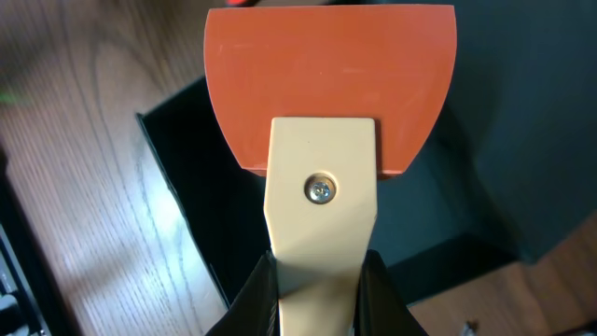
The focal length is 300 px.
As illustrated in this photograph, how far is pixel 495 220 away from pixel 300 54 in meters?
0.165

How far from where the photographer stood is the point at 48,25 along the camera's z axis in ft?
1.046

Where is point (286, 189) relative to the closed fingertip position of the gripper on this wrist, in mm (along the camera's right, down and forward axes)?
(-3, -28, 1)

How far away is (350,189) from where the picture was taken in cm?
9.5

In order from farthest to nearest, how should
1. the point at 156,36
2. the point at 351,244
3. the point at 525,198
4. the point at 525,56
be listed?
the point at 156,36 > the point at 525,56 > the point at 525,198 > the point at 351,244

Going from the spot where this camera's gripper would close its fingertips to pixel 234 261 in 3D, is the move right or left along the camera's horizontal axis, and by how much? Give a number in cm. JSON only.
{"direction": "left", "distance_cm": 4.8}

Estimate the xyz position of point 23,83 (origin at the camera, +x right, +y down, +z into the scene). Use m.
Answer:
(-0.293, -0.089, 0.323)

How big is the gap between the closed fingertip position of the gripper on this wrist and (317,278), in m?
0.007

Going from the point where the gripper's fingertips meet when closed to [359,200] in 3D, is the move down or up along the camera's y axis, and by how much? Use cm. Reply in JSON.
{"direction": "up", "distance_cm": 2.4}

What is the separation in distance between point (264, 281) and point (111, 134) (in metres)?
0.298

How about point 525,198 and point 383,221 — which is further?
point 383,221

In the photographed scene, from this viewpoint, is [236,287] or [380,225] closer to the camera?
[236,287]

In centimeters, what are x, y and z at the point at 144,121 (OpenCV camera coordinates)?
(-10.7, -3.2, 21.3)

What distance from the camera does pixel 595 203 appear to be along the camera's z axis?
0.655ft

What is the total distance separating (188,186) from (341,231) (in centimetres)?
16.7

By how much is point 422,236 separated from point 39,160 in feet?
1.285

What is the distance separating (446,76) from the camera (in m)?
0.105

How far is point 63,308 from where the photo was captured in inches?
12.38

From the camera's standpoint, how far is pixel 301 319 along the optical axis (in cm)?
9.2

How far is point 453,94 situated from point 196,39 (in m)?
0.235

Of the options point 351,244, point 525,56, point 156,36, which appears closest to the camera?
point 351,244

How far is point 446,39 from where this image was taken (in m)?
0.105

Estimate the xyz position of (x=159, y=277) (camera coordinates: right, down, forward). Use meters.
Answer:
(-0.135, 0.110, 0.298)

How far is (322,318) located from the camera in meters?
0.094

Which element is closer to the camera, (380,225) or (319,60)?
(319,60)

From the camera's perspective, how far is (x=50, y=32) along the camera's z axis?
12.54 inches

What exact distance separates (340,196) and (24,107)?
388 mm
